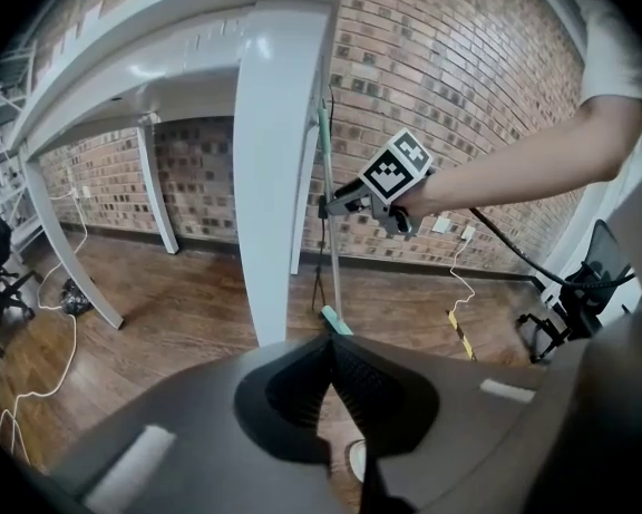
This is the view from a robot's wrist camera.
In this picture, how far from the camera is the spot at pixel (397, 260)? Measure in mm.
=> Around 966 mm
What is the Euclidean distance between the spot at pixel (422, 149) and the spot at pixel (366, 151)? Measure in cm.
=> Around 49.9 cm
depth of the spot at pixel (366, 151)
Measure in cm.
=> Around 59.6 cm
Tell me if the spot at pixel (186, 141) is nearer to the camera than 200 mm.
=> No
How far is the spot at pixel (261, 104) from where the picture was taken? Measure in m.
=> Around 0.082 m
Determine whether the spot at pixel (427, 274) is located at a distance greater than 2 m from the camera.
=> No
